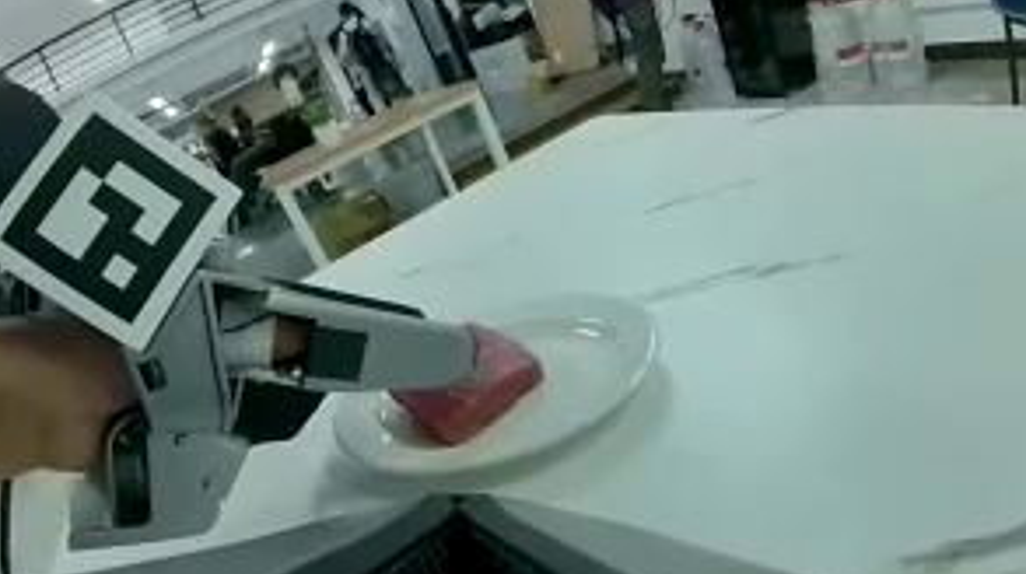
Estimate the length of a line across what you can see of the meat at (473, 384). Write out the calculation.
Actual size: about 6.3 cm
Edges: (418, 430), (520, 345)
Size in pixels = sqrt((520 - 418)^2 + (430 - 345)^2) = 133 px
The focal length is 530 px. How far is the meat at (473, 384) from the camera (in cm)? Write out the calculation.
Depth = focal length * actual size / size in pixels = 530 * 6.3 / 133 = 25.1 cm
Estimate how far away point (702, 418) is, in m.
0.200
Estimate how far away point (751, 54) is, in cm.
288.9
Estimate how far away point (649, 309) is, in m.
0.283
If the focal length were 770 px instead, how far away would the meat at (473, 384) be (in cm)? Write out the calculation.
Depth = focal length * actual size / size in pixels = 770 * 6.3 / 133 = 36.5 cm
